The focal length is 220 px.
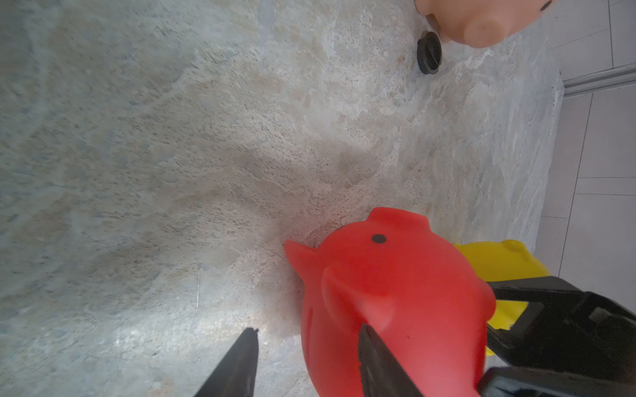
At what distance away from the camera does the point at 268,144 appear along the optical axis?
13.9 centimetres

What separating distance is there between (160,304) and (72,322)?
33 mm

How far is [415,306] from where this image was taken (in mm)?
101

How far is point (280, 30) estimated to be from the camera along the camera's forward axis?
13.5 centimetres

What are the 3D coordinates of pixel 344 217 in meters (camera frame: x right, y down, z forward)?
(0.030, 0.007, 0.183)

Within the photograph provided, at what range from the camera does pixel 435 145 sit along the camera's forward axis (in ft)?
0.816

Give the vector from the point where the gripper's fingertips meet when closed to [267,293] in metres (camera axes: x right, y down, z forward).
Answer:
(-0.028, 0.003, 0.055)

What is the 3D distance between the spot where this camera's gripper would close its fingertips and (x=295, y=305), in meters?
0.071

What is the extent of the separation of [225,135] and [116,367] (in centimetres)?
12.2

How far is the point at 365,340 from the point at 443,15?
25.2 cm

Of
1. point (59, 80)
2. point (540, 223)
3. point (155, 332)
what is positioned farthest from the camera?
point (540, 223)

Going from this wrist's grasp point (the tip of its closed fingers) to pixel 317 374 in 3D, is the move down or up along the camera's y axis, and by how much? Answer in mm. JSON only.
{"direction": "down", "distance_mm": 25}

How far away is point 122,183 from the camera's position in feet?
0.334

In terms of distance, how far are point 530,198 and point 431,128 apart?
44.4 cm

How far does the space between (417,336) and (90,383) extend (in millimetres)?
152

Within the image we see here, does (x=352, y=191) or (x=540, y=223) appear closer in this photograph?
(x=352, y=191)

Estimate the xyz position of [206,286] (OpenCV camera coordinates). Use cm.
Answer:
(-5.8, 4.2, 12.8)

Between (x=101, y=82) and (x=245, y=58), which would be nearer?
(x=101, y=82)

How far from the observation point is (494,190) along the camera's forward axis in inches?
14.39

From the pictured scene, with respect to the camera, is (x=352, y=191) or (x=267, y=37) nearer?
(x=267, y=37)

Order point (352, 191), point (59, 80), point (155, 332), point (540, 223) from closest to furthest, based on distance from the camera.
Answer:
point (59, 80) < point (155, 332) < point (352, 191) < point (540, 223)

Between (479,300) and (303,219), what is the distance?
0.358 feet

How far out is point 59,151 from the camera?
0.295ft

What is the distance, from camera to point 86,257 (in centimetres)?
9.8

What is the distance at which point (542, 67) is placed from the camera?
0.441m

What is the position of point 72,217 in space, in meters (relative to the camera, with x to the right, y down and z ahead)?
(-0.100, 0.003, 0.094)

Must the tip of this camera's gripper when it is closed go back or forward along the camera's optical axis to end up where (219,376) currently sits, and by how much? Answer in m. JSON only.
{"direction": "back", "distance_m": 0.029}
